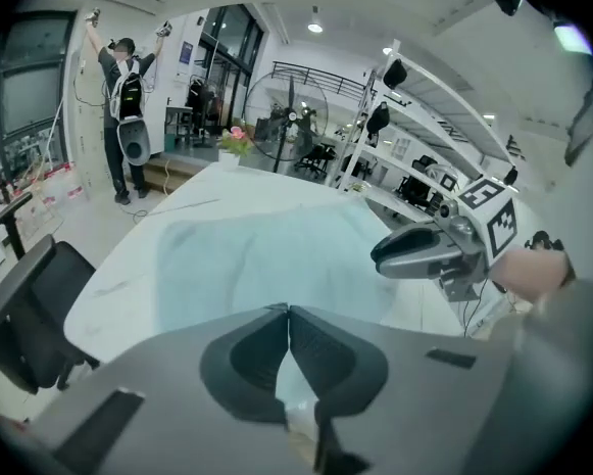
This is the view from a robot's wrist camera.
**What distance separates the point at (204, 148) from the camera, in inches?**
99.5

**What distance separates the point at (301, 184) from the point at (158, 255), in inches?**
21.8

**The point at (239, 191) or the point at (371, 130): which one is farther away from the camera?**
point at (371, 130)

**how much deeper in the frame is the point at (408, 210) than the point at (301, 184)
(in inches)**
33.6

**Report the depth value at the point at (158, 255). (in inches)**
7.0

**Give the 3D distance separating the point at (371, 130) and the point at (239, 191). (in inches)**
47.4

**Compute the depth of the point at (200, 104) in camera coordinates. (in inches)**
90.9

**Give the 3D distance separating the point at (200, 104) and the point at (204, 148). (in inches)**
44.1

